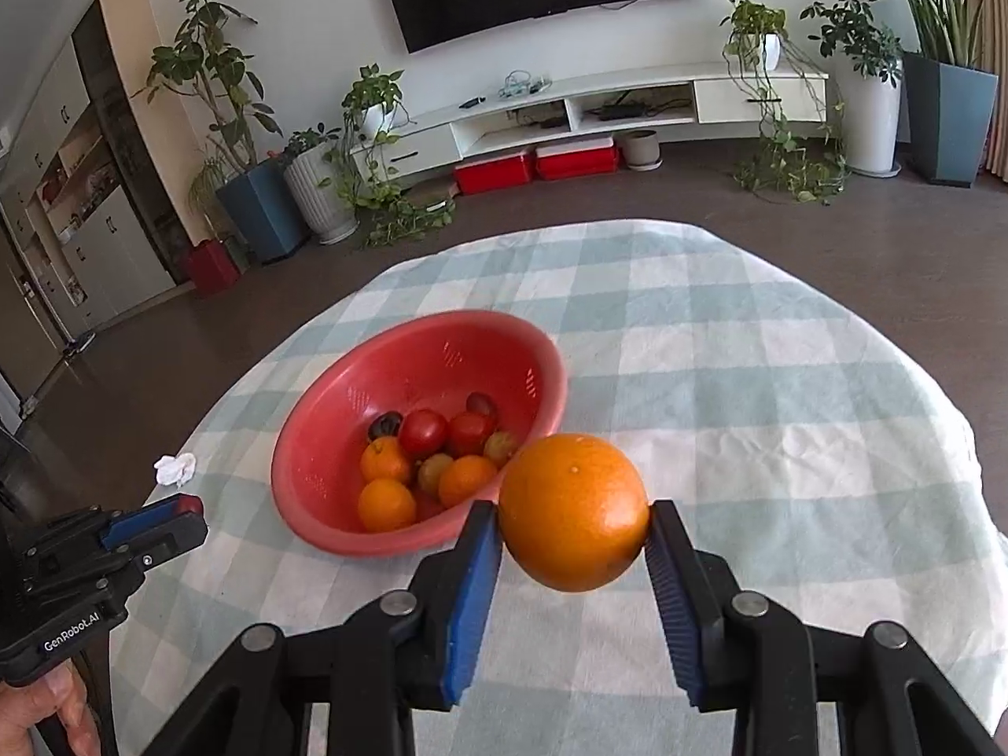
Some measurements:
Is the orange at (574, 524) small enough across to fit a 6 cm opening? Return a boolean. True
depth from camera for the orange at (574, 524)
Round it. 11 cm or so.
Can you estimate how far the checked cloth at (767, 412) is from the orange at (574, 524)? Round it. It's about 22 cm.
